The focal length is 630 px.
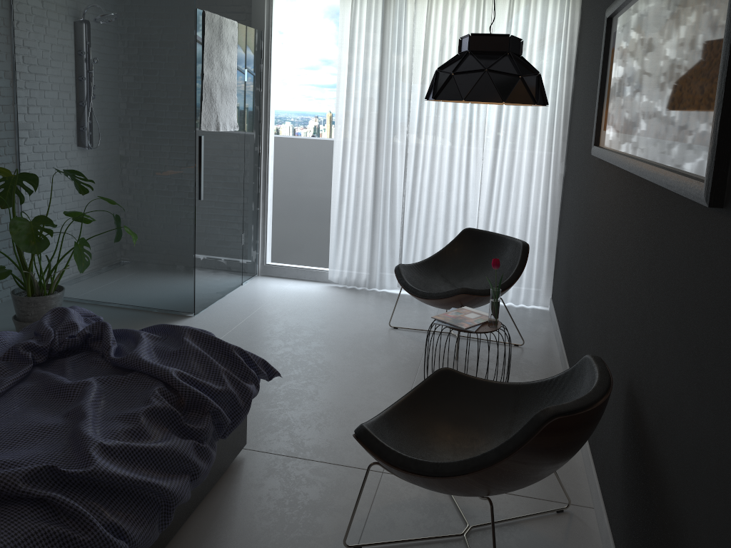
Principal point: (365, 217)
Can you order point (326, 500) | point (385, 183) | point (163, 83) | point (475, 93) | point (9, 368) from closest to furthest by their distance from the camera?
point (9, 368) < point (326, 500) < point (475, 93) < point (163, 83) < point (385, 183)

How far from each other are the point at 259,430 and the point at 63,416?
3.87ft

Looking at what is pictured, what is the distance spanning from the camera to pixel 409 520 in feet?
7.75

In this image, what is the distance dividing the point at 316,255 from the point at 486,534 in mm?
3452

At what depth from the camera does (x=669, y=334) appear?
1706mm

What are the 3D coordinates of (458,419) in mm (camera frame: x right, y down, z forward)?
(367, 794, 2485)

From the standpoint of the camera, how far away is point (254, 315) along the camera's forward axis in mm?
4561

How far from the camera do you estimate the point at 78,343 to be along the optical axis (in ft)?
7.77

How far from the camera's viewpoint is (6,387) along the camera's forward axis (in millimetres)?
2118

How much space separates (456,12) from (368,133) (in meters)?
1.16

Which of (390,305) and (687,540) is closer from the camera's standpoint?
(687,540)

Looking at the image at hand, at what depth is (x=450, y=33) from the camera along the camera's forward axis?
4.88m

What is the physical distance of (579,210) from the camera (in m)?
3.81

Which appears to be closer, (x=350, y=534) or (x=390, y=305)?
(x=350, y=534)

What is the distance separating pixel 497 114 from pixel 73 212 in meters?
3.14

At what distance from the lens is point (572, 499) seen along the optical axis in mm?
2548

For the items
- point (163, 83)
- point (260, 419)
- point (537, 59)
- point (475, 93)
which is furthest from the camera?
point (537, 59)

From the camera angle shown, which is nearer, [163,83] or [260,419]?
[260,419]

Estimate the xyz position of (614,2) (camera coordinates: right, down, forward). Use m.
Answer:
(1.14, -0.98, 2.87)

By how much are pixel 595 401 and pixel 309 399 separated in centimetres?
176

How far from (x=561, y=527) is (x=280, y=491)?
108cm

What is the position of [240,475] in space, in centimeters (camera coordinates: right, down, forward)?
(-52, 106, 259)

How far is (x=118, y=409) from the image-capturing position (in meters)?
1.96
